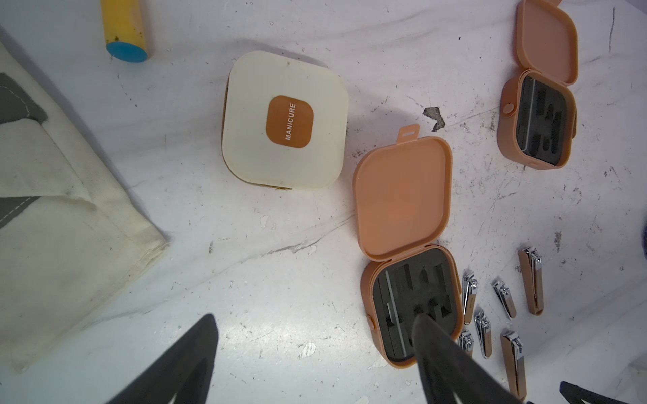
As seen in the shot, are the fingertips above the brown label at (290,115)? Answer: No
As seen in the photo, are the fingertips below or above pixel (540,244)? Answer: Below
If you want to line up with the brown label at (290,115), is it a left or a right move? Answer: Left
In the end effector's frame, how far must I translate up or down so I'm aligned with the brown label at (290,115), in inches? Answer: Up 2.3 in
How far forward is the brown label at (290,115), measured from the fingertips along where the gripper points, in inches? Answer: 5.8 in
